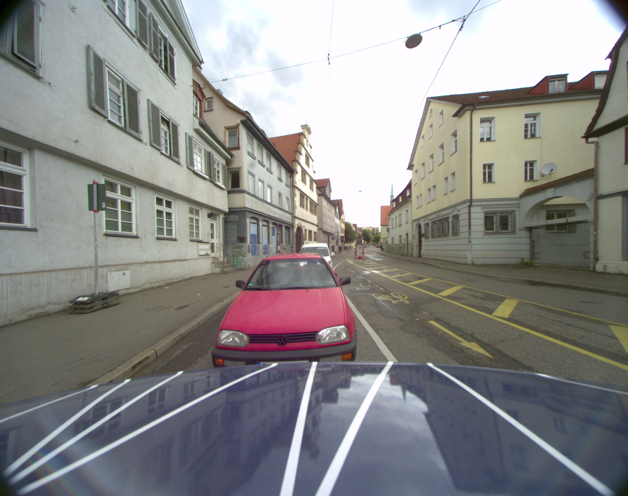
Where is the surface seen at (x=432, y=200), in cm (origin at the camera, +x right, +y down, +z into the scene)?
(1168, -472, 2216)

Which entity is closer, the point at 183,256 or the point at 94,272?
the point at 94,272

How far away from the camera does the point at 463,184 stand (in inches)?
635

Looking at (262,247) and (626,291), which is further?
(262,247)

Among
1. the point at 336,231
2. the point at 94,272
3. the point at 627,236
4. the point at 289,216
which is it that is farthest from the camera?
the point at 336,231

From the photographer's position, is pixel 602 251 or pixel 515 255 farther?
pixel 515 255

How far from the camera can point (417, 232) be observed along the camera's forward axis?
26298 mm

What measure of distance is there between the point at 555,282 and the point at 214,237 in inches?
644

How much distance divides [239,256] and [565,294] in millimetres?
14947

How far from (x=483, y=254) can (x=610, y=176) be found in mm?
6637

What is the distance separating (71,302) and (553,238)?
23.7 meters

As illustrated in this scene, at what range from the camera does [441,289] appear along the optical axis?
7.98 metres

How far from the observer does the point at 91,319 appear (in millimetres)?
4964

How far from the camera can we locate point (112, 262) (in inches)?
252

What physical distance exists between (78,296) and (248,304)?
523 centimetres

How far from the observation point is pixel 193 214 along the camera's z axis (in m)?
10.7

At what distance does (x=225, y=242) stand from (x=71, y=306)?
9.72 metres

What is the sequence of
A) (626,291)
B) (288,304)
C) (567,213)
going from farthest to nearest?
(567,213), (626,291), (288,304)

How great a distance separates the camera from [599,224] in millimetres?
10476

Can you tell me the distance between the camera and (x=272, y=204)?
18.8m

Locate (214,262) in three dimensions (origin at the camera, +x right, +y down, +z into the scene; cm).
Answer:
(-565, 81, 1265)

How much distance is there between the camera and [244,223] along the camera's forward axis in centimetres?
1413

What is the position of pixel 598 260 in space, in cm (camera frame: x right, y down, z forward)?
(1338, 58, 1045)
